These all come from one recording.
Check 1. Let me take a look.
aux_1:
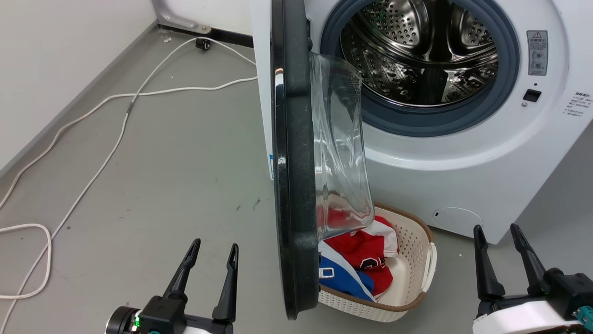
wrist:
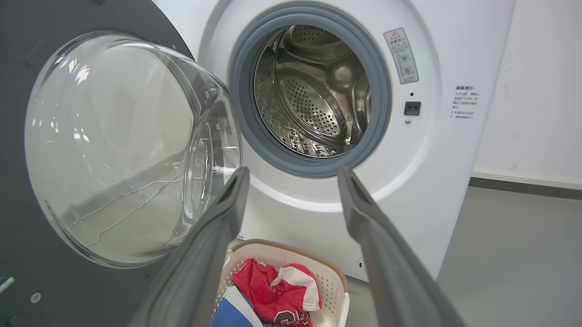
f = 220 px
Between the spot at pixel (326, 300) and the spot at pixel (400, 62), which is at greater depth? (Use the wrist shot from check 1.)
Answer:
The spot at pixel (326, 300).
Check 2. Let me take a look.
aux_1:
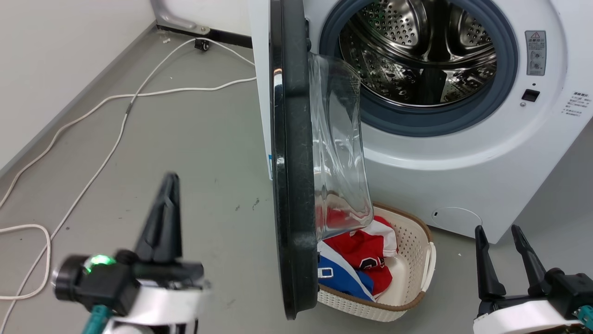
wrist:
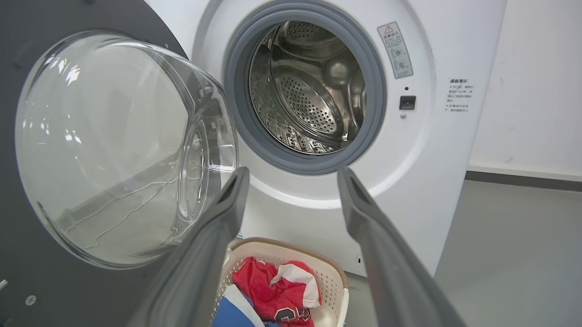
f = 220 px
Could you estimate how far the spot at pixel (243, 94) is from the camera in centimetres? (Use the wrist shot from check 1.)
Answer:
~52.0 cm.
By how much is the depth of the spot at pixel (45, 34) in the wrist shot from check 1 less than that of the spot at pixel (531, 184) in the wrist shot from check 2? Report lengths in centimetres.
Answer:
64.1 cm.
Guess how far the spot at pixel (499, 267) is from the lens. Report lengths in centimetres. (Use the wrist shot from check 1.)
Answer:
~59.8 cm.
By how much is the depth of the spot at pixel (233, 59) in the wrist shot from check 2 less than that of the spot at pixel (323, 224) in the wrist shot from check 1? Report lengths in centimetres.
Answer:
8.6 cm.
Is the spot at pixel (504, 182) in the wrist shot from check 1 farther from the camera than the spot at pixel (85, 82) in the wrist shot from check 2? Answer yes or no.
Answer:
Yes.
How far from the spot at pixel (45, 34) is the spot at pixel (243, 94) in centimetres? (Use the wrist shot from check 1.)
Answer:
~35.0 cm.
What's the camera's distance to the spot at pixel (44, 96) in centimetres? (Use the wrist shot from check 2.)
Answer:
~20.1 cm.
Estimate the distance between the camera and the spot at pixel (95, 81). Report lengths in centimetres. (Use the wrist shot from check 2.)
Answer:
~24.2 cm.
